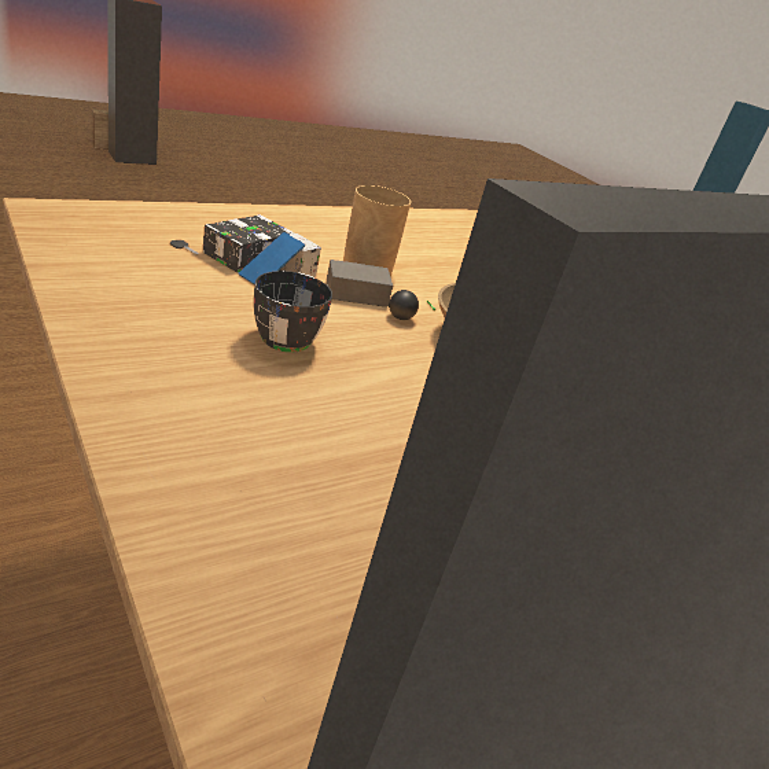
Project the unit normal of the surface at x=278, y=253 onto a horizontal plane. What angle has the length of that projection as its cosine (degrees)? 56 deg
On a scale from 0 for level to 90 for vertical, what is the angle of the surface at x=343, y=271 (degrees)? 1 deg
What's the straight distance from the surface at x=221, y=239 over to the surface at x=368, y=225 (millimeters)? 216 mm
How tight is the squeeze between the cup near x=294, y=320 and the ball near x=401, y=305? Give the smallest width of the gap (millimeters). 128 mm
